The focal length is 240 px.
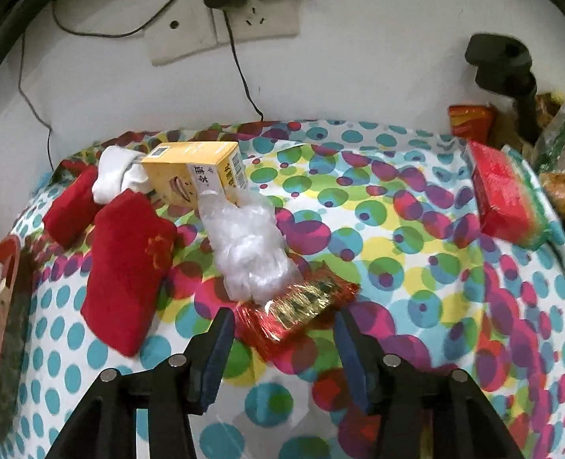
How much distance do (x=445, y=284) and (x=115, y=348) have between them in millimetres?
216

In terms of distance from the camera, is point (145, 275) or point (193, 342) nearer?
point (193, 342)

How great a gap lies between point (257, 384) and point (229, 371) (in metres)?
0.017

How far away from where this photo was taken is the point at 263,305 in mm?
122

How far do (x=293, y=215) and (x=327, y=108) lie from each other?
0.528 feet

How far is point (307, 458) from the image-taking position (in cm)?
7.6

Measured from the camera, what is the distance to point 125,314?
4.66 inches

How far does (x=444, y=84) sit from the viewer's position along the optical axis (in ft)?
0.676

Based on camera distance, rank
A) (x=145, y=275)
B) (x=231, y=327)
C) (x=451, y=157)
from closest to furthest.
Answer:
(x=231, y=327)
(x=145, y=275)
(x=451, y=157)

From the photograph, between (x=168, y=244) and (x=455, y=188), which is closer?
(x=168, y=244)

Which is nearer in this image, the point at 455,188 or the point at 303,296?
the point at 303,296

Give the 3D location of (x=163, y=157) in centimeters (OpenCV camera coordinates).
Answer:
(-9.3, -5.8, 17.0)

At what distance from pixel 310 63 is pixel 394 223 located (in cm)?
19.2

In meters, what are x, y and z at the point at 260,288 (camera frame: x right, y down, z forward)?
(-0.011, 0.030, 0.121)

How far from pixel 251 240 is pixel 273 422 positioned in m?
0.094

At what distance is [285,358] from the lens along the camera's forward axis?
11.3 cm

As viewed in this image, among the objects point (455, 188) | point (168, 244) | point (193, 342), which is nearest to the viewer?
point (193, 342)

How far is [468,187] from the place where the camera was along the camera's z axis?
158 mm

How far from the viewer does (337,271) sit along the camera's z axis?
0.143 metres

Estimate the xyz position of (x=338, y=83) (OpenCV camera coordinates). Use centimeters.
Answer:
(6.1, -16.6, 23.3)

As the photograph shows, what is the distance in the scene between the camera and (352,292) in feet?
0.411

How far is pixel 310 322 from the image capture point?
114mm

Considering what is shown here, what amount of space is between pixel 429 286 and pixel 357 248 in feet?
0.177
